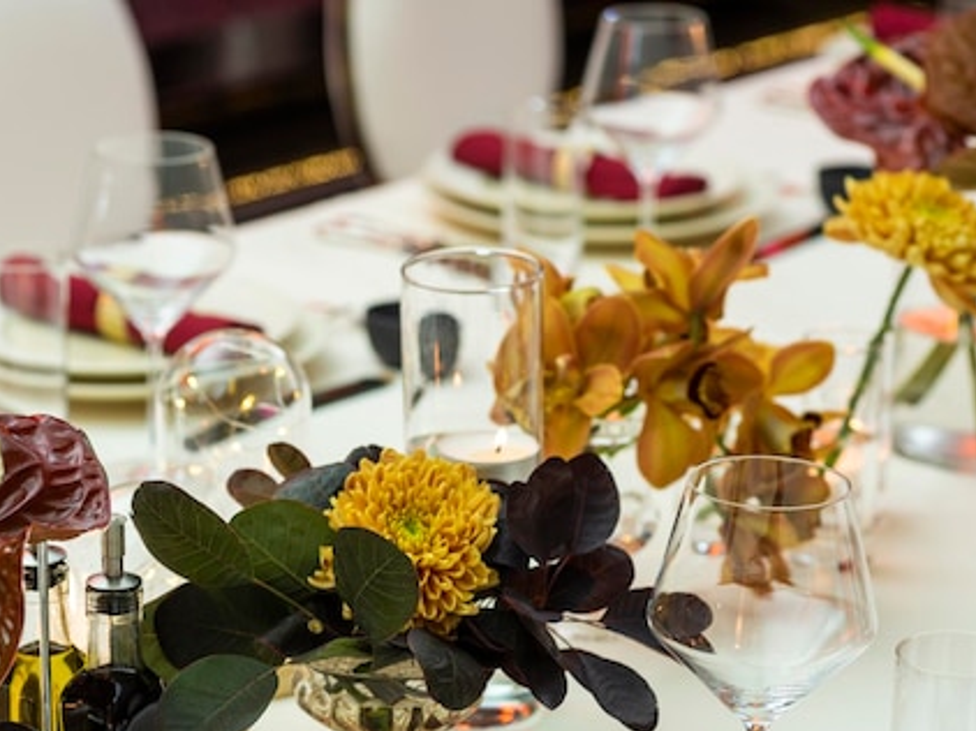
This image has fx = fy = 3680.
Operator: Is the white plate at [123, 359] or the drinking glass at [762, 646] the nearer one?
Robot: drinking glass
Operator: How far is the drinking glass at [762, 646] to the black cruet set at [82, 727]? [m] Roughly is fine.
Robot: 0.3
